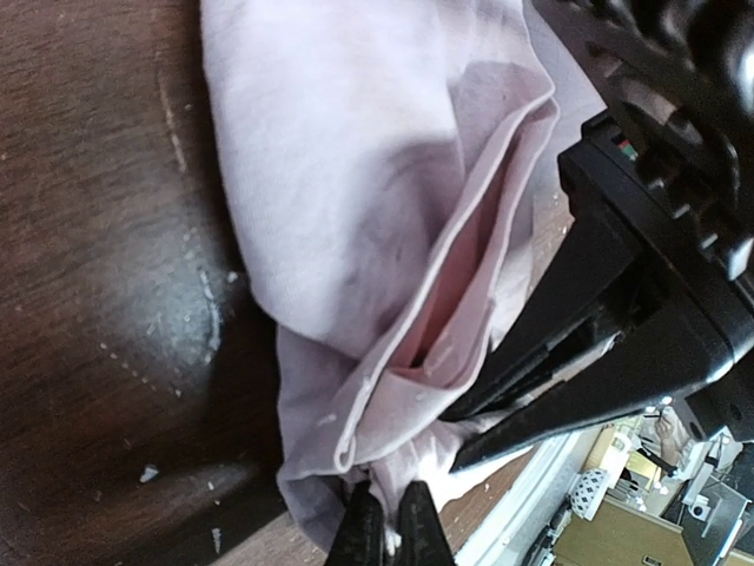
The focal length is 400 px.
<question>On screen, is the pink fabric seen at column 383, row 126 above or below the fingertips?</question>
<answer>above</answer>
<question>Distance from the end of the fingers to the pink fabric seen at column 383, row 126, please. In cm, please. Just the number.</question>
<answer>9</answer>
